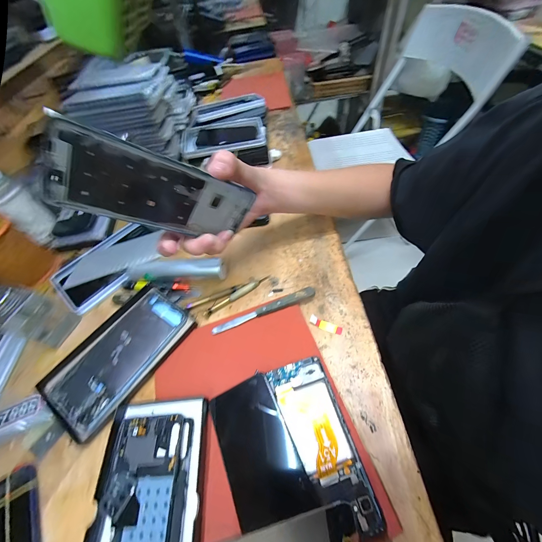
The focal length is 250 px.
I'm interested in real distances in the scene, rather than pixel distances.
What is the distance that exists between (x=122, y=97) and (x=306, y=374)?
570mm

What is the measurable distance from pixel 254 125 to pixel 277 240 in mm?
327

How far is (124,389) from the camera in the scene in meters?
0.298

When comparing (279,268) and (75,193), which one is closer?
(75,193)

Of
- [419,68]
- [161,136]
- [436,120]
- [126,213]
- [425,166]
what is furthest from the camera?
[436,120]

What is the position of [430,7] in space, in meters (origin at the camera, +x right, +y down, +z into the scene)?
(0.506, -0.835, 0.764)

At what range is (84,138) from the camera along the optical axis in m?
0.171

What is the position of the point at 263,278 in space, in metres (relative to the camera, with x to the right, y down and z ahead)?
(-0.011, 0.011, 0.376)

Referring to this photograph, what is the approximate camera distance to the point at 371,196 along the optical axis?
35.9cm

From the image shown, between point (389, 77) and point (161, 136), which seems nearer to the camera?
point (161, 136)

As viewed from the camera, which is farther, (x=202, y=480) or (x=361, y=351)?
(x=361, y=351)

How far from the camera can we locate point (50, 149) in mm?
171

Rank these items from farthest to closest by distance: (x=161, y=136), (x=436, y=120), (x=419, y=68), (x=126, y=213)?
(x=436, y=120)
(x=419, y=68)
(x=161, y=136)
(x=126, y=213)

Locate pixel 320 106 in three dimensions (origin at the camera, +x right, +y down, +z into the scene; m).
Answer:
(0.269, -0.888, 1.323)

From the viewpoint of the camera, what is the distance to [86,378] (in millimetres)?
304

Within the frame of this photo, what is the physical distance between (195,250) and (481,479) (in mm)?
431

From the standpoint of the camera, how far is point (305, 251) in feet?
1.301

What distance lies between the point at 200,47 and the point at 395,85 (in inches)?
42.19

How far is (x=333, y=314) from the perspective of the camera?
33.3 centimetres

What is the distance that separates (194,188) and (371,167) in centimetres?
28.5

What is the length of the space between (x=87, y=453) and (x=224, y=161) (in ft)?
1.098

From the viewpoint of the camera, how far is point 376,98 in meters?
1.036

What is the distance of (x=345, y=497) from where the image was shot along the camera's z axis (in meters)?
0.225
